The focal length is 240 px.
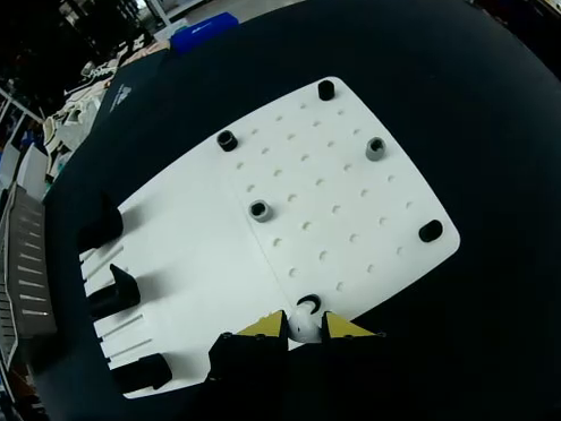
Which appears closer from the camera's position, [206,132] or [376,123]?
[376,123]

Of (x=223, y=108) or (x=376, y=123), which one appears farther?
(x=223, y=108)

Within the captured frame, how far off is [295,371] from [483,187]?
0.594ft

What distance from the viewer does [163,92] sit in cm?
23.0

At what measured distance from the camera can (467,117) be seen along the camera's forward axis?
14.2 centimetres

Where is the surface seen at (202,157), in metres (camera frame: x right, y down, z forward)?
(-0.059, -0.040, 0.171)

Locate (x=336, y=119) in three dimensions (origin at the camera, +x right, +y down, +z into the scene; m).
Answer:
(0.037, -0.064, 0.155)

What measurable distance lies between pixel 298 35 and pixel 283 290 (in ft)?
0.82

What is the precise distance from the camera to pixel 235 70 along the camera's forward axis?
0.683ft

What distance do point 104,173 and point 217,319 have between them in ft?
0.70

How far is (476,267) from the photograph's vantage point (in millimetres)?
113

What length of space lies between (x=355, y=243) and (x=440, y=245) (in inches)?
2.11

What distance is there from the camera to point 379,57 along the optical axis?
17.7cm

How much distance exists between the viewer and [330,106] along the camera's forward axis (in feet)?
0.52

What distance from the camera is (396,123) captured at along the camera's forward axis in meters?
0.15

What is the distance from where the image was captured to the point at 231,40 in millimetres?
233

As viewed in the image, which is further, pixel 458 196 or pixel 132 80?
pixel 132 80

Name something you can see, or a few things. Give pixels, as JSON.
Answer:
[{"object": "small black ring", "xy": [308, 303]}]
